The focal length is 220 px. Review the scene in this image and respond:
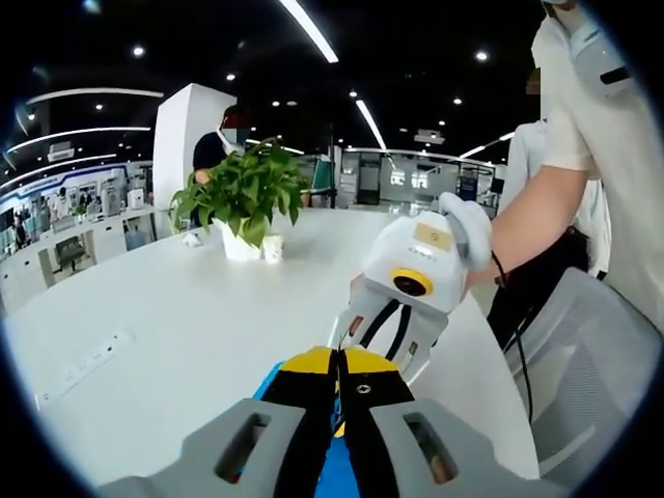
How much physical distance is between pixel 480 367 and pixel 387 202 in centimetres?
498.8

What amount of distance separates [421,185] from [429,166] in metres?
0.49

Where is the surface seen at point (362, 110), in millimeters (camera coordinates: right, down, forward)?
(515, -2683, 3556)

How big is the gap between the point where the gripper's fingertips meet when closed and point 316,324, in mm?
231

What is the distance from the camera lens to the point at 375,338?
305mm

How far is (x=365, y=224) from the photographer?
1133 mm

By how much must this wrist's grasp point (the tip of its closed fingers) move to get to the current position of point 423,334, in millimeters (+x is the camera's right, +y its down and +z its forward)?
(68, 9, 43)

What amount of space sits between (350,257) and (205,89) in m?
3.27

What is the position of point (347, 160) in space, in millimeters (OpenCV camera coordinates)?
(269, -2139, 4868)

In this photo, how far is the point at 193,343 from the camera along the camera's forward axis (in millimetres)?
254

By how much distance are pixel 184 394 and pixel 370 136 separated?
5358 mm

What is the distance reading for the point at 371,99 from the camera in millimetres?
3265

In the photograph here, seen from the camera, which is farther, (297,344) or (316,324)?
(316,324)

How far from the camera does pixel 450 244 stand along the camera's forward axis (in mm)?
132

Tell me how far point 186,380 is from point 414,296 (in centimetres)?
27.6

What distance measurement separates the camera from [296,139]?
171.17 inches

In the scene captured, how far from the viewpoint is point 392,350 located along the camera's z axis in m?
0.16

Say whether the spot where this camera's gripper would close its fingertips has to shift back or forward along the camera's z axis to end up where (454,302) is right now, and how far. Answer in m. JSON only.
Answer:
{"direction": "forward", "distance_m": 0.024}

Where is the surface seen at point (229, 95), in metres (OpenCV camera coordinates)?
(-1.677, -2.458, 2.534)

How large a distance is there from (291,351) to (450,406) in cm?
21.7

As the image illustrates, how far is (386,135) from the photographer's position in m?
4.51

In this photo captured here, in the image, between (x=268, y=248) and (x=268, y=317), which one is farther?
(x=268, y=248)

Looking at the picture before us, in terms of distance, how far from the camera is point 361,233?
0.94 meters

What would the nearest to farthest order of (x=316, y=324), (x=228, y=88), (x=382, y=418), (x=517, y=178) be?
(x=382, y=418), (x=316, y=324), (x=517, y=178), (x=228, y=88)

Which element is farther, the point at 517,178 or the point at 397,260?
the point at 517,178

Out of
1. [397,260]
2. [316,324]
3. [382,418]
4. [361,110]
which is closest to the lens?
[382,418]

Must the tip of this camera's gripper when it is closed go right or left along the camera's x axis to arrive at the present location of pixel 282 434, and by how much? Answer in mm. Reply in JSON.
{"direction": "left", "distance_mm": 18}
